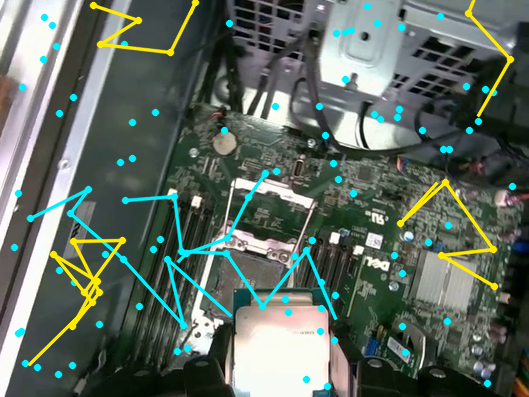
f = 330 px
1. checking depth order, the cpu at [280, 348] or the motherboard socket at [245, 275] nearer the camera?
cpu
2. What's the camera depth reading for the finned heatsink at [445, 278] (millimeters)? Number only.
272
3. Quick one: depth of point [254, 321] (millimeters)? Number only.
148
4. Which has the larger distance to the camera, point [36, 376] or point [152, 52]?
point [152, 52]
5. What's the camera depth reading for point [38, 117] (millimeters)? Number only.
305
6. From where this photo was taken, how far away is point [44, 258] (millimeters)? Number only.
130
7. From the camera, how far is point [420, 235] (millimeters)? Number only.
285
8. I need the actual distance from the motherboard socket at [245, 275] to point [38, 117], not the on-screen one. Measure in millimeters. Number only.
241
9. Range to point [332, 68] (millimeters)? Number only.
208
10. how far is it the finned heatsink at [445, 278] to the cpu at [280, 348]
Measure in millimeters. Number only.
189
